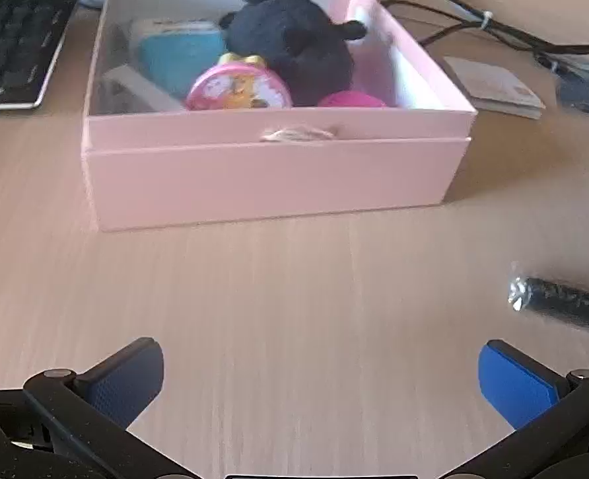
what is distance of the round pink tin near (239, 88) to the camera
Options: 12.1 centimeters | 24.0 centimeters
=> 24.0 centimeters
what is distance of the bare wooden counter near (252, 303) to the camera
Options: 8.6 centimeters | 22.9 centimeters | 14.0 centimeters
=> 22.9 centimeters
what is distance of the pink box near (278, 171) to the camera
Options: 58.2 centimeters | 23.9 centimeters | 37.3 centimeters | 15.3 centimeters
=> 23.9 centimeters
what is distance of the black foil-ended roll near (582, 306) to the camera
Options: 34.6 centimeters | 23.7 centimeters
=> 23.7 centimeters
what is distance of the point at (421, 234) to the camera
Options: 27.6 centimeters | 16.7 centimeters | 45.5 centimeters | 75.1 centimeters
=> 27.6 centimeters
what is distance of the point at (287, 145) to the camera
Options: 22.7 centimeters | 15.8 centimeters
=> 22.7 centimeters
